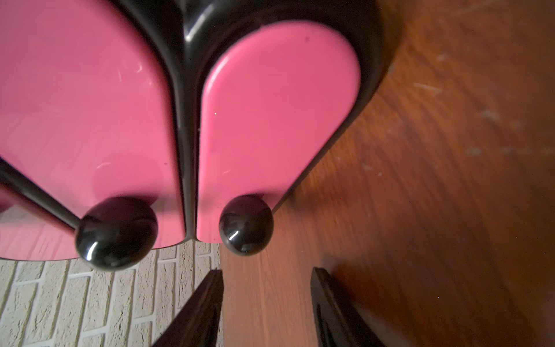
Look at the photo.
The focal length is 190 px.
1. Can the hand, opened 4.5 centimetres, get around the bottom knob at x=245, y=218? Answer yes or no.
yes
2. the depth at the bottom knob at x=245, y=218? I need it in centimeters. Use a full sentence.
From the look of it, the bottom knob at x=245, y=218 is 9.5 centimetres from the camera.
